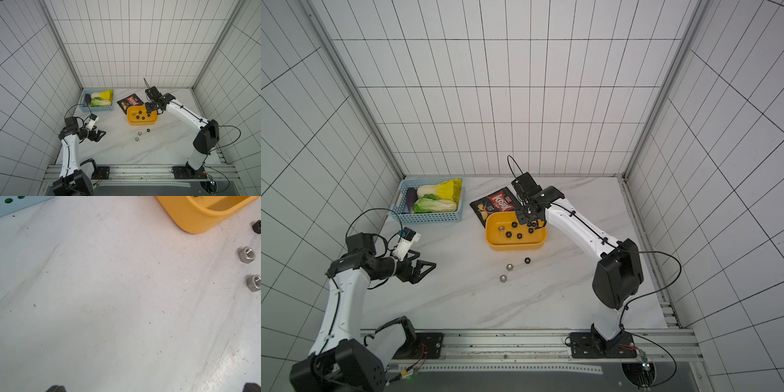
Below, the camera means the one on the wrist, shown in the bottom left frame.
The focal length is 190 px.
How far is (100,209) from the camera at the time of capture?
0.279 metres

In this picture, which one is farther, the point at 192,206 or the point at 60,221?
the point at 60,221

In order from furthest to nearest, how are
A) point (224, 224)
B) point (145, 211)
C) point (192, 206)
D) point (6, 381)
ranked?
point (224, 224)
point (145, 211)
point (192, 206)
point (6, 381)

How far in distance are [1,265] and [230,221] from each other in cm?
36.1

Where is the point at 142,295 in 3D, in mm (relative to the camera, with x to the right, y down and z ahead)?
(18, 1, 255)

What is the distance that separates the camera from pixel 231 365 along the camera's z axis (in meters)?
0.251

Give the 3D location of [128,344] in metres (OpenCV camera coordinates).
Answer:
(-0.001, 0.057, 0.235)

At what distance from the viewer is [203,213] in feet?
0.784

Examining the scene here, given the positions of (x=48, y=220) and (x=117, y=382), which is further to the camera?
(x=48, y=220)

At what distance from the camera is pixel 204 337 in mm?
255

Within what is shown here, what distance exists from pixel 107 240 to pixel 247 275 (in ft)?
0.778

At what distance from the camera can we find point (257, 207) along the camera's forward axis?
0.348 metres

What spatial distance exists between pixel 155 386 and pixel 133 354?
0.141 ft

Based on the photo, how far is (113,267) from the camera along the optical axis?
25.8 centimetres

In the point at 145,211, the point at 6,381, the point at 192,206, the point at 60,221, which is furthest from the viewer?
the point at 145,211

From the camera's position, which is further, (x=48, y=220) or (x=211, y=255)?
(x=211, y=255)

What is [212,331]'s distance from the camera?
0.851ft

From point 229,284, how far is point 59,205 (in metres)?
0.277

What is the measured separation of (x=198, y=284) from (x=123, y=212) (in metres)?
0.155

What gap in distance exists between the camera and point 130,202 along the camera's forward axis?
0.292 metres

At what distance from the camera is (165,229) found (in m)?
0.291

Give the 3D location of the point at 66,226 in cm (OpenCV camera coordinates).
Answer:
(-8.7, -8.7, 26.2)

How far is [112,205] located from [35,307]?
0.173 meters
